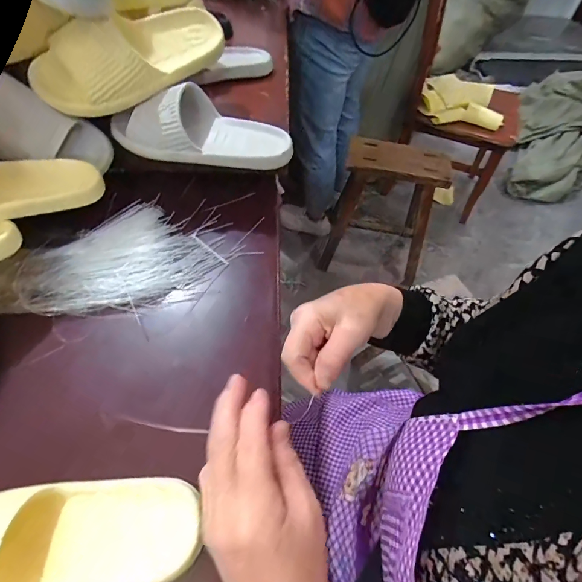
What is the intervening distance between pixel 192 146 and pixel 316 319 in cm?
32.6

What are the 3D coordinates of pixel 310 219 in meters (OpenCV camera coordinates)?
(0.089, -0.322, 1.544)

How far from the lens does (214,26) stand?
20.09 inches

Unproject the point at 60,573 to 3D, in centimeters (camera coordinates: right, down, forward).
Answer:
(-18.9, 23.1, 29.9)

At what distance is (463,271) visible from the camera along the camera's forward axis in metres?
1.494

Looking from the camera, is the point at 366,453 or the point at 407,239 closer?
the point at 366,453

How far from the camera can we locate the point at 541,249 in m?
1.521

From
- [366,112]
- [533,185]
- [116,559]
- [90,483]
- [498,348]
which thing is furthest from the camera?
[533,185]

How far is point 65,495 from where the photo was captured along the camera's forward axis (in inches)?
13.06

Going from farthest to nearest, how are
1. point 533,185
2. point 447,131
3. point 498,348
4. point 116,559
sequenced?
point 533,185, point 447,131, point 116,559, point 498,348

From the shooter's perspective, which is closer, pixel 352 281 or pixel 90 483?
pixel 90 483

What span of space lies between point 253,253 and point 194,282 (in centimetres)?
9.3

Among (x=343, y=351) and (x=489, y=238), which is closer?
(x=343, y=351)

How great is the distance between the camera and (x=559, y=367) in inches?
9.44

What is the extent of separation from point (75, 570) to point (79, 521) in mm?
35

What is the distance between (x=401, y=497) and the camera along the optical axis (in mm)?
262

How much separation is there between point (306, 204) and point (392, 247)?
0.422 m

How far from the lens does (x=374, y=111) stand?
152.6 cm

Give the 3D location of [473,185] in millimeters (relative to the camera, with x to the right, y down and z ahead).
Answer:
(901, -524, 1671)

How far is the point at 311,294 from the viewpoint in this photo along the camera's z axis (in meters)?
1.402

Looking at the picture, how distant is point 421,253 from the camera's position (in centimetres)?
146.6

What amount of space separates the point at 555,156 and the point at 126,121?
220.5 centimetres

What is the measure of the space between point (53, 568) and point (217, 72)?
0.688 m
